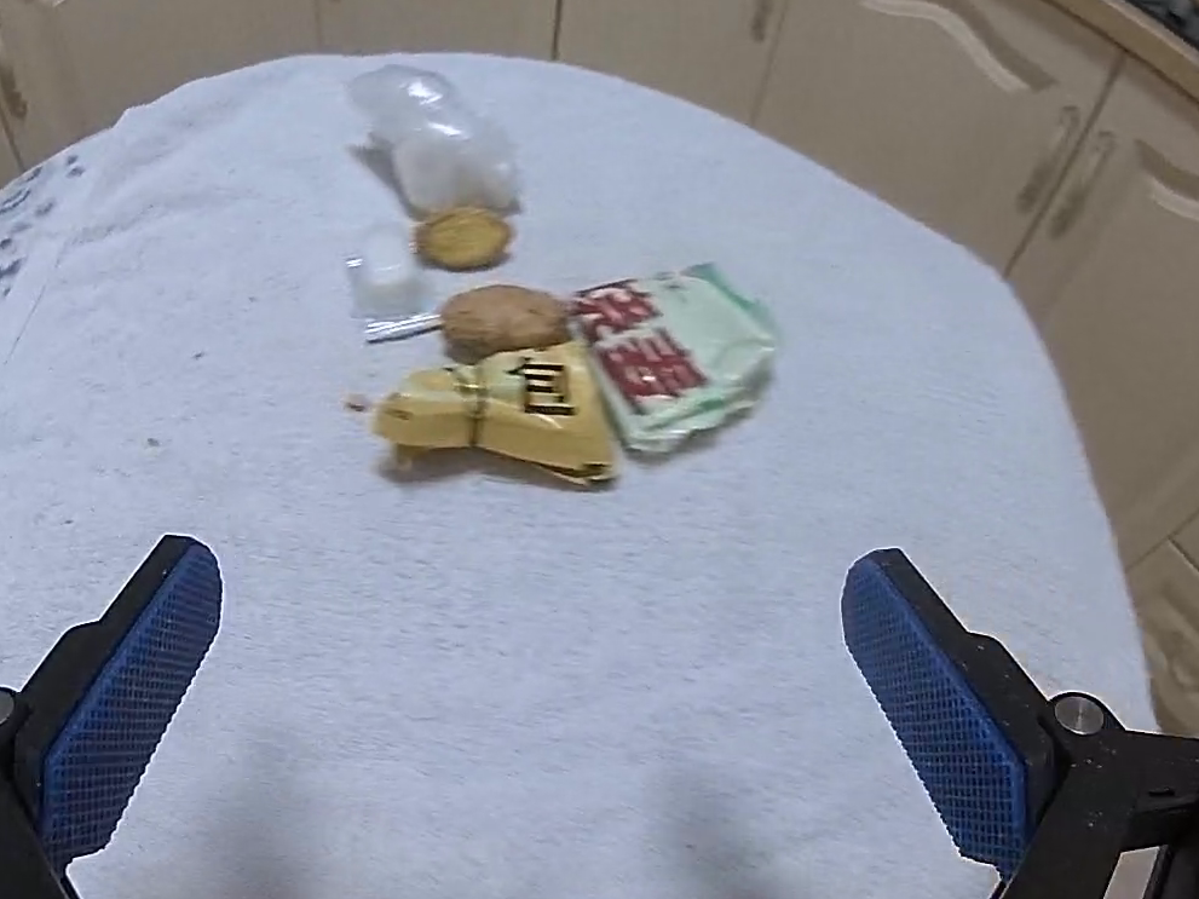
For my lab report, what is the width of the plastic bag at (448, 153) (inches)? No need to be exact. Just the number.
2
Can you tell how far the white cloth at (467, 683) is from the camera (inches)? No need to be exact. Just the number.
8
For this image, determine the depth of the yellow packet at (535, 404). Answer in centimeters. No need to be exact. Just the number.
26
